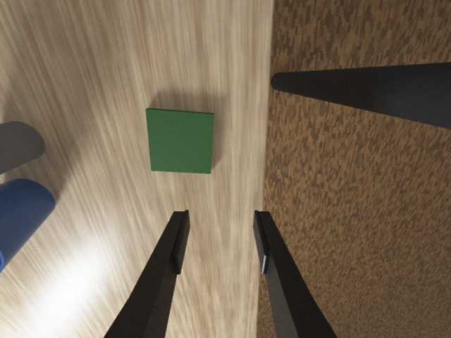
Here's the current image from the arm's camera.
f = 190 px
**Question:** How big is the gap between the gripper tips and the tile?
**Answer:** 13.2cm

**Question:** how far ahead along the gripper direction is the point at (102, 290)
**Answer:** 11.9cm

**Question:** Suppose you drive the end effector forward by 8cm. Would you still come up short of the point at (114, 225)?
**Answer:** yes

**Question:** How far ahead of the fingertips is the point at (149, 21), measured along the gripper's pointing direction?
**Answer:** 13.4cm

**Question:** To grab the point at (114, 225), do I steer left or right?
**Answer:** left

